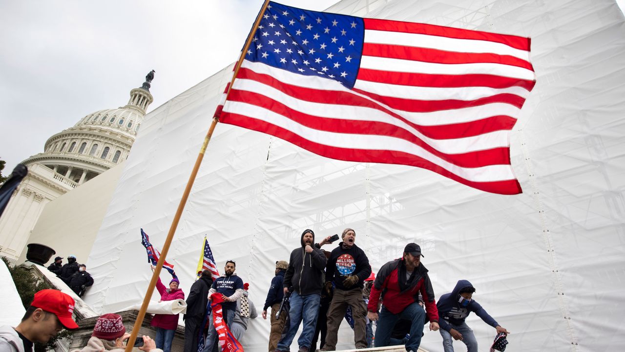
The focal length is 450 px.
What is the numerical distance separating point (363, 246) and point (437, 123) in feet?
9.76

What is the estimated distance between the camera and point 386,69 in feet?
14.1

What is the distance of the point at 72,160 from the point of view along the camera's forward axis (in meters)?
54.1

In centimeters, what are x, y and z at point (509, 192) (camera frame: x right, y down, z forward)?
(163, 14, 370)

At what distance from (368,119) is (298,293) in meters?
1.98

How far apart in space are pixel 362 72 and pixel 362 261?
76.1 inches

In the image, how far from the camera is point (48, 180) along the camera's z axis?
3697 centimetres

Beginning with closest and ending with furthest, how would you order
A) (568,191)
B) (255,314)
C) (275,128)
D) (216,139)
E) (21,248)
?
(275,128), (568,191), (255,314), (216,139), (21,248)

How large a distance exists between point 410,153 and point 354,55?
110 cm

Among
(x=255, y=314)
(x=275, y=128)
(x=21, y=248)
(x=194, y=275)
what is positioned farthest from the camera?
(x=21, y=248)

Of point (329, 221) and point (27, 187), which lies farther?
point (27, 187)

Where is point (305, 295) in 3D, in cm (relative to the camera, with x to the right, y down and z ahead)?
(-7, 125, 470)

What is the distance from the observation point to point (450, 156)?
13.2 ft

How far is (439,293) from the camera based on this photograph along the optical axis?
5680mm

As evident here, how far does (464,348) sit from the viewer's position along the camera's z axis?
16.5ft

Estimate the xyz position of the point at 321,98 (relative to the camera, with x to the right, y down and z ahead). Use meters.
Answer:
(0.08, -0.74, 4.28)

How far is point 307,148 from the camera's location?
4.11 meters

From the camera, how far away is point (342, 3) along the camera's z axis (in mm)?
9836

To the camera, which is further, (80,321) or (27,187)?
(27,187)

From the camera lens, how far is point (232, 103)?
392 centimetres

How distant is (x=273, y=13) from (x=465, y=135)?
2.15 meters

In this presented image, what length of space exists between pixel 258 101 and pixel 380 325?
7.74 feet

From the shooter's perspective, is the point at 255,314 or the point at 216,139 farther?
the point at 216,139
